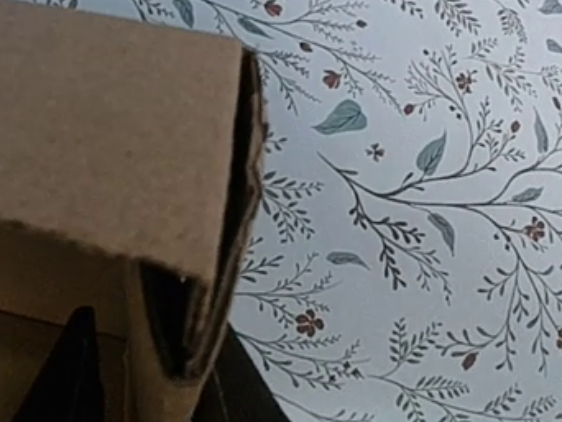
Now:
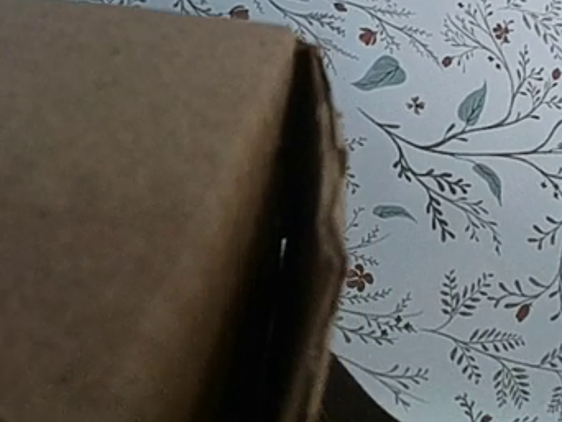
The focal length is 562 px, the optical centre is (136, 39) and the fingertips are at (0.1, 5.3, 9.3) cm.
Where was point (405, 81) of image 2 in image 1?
[365, 127]
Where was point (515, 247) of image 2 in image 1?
[464, 297]
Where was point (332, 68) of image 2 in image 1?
[294, 109]
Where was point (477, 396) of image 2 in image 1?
out of view
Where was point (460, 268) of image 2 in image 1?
[410, 316]
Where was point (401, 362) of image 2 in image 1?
[348, 407]
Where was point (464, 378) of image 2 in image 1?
out of view
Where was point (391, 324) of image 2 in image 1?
[340, 370]
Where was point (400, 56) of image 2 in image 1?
[362, 101]
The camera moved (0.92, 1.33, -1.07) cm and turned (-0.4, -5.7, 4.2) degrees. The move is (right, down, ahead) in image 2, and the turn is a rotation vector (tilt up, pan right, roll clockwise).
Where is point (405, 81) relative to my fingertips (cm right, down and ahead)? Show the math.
In image 1: (365, 127)
Lens distortion: too large to triangulate
Depth by eye ≈ 29.4 cm
Right of the camera ≈ 15.3 cm
Down from the camera ≈ 2.4 cm
From the fingertips = (right, down, depth) − fingertips = (15.3, 2.4, 29.4) − (0.1, 5.3, 9.3) = (15.2, -2.9, 20.1) cm
If I closed now, would that point be between the fingertips? no
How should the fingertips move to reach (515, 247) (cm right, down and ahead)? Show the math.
In image 1: (464, 297)
Lens distortion: too large to triangulate
Depth by eye ≈ 24.3 cm
Right of the camera ≈ 20.6 cm
Down from the camera ≈ 11.3 cm
From the fingertips = (right, down, depth) − fingertips = (20.6, 11.3, 24.3) − (0.1, 5.3, 9.3) = (20.5, 6.0, 15.0) cm
If I closed now, would that point be between the fingertips? no
